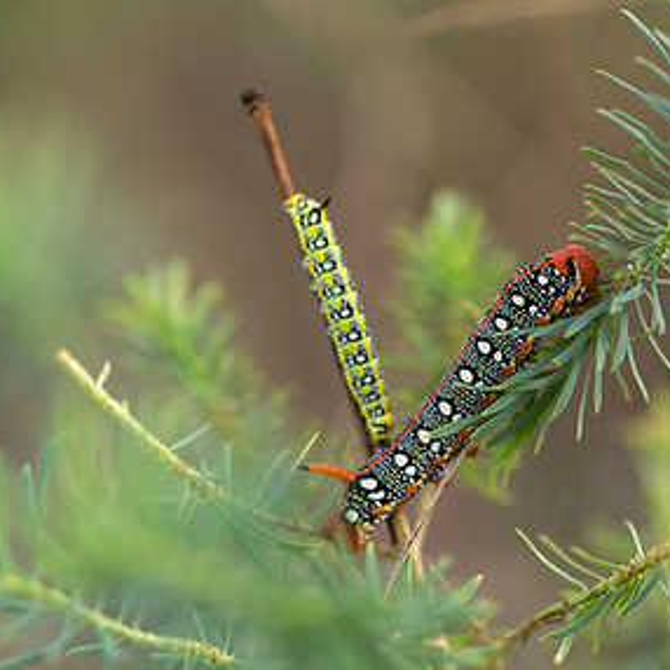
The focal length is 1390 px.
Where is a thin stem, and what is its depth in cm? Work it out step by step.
Location: (158, 443)
Edge pixels: (57, 359), (315, 535)
Size in the image = √((315 − 57)² + (535 − 359)²) = 312 px
Physical size ≈ 5.3 cm
Distance = focal length × physical size / size in the image = 1390 × 5.3 / 312 = 23.6 cm
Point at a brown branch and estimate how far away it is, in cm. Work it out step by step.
Location: (270, 139)
Edge pixels: (249, 90), (291, 195)
Size in the image = √((291 − 249)² + (195 − 90)²) = 113 px
Physical size ≈ 2.2 cm
Distance = focal length × physical size / size in the image = 1390 × 2.2 / 113 = 27.1 cm
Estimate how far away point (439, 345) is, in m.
0.32
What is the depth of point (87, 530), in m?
0.20
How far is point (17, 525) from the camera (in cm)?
21.4
